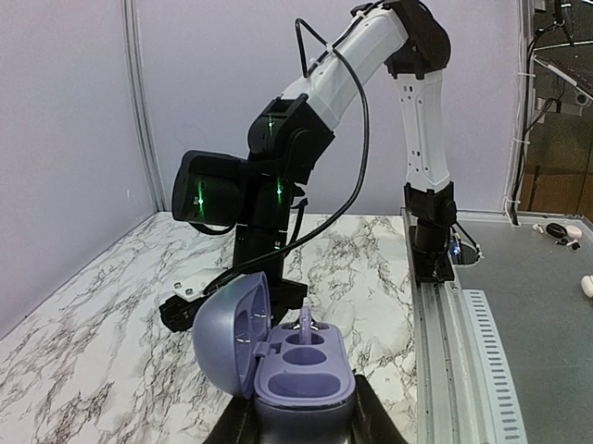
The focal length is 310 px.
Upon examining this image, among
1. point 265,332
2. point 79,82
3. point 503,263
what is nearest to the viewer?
point 265,332

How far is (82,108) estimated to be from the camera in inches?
23.79

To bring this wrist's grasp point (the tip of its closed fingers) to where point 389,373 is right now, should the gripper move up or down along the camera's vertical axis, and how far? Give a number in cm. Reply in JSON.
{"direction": "down", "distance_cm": 12.1}

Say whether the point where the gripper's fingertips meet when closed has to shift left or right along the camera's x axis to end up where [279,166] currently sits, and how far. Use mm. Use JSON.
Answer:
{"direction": "left", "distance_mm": 23}

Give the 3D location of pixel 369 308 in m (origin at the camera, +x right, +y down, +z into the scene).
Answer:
(0.100, 0.120, 0.447)

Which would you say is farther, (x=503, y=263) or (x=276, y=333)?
(x=503, y=263)

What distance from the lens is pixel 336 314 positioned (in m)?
0.440

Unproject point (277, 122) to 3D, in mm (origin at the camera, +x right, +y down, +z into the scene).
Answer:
(-24, -104, 296)

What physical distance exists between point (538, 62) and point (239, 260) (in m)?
0.735

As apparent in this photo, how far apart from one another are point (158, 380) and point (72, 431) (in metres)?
0.142

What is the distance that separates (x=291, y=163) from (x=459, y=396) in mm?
320

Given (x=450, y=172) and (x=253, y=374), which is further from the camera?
(x=450, y=172)

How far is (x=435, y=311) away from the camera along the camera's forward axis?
0.427m

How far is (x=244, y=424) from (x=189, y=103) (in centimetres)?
86.4

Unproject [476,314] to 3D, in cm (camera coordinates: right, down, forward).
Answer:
(26.2, 12.9, 40.8)

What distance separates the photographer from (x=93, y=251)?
0.679 meters

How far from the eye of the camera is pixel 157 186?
910 mm

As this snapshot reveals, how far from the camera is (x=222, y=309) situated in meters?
0.078

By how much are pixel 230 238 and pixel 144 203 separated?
382 millimetres

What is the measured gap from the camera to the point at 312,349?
0.093 metres

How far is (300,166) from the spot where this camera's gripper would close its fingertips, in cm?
23.9

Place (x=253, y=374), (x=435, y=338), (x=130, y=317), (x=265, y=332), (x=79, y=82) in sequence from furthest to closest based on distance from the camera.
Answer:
(x=79, y=82) > (x=130, y=317) > (x=435, y=338) > (x=265, y=332) > (x=253, y=374)

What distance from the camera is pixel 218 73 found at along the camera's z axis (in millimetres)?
723

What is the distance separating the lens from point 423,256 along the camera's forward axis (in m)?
0.534

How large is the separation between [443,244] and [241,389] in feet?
1.692

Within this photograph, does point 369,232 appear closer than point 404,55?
No

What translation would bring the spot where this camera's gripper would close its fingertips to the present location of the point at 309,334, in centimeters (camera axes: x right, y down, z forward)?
(0.2, -1.7, 1.0)
